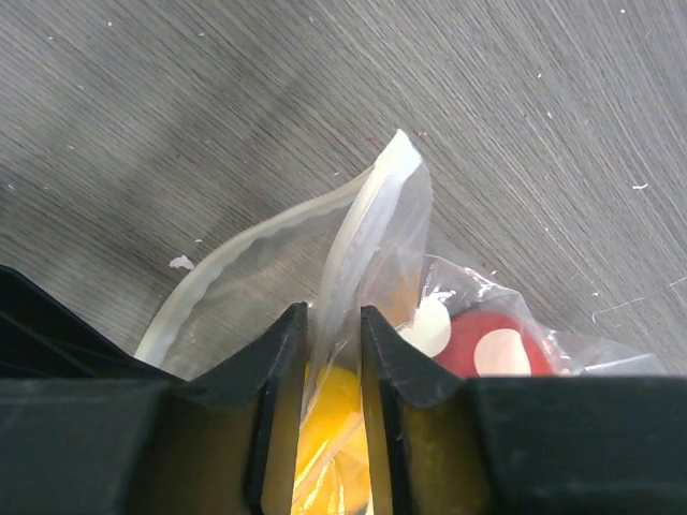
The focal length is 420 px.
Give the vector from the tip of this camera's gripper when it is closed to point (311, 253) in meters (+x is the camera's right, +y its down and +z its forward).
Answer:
(-0.011, -0.022, 0.059)

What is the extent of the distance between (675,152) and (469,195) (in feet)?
0.494

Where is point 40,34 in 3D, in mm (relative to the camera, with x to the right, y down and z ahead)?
(-108, -82, 151)

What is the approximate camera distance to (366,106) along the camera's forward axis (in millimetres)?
195

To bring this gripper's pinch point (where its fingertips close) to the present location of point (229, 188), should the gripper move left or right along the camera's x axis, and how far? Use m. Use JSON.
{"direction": "left", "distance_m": 0.046}

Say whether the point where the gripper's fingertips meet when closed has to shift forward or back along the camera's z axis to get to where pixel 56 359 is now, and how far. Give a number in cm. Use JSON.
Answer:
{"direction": "back", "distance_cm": 3.3}

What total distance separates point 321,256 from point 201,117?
0.084 m

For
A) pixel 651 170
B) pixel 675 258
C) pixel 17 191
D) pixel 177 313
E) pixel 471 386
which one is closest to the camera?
pixel 471 386

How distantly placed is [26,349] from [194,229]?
0.287 ft

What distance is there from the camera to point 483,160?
0.222 meters

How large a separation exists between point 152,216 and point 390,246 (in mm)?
110

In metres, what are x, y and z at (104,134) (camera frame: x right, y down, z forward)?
(-0.093, -0.051, 0.167)

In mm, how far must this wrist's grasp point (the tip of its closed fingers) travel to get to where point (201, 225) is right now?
79

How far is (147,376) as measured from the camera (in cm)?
14.5

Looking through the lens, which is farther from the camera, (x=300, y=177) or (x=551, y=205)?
(x=551, y=205)

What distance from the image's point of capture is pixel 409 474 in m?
0.062

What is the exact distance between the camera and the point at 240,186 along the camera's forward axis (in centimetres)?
18.9

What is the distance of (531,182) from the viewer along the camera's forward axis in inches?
9.29

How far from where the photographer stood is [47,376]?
0.116 meters

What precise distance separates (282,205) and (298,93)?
0.050 meters

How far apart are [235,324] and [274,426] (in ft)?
0.438

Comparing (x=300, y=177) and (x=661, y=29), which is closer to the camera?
(x=300, y=177)

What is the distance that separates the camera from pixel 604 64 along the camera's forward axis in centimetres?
22.7

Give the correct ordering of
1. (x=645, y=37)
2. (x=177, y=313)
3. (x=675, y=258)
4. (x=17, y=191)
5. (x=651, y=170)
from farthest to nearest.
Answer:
(x=675, y=258), (x=651, y=170), (x=645, y=37), (x=177, y=313), (x=17, y=191)

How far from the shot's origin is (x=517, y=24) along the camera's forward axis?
0.205 meters

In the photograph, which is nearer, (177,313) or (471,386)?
(471,386)

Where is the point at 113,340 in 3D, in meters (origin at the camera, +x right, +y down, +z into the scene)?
(-0.103, 0.036, 0.192)
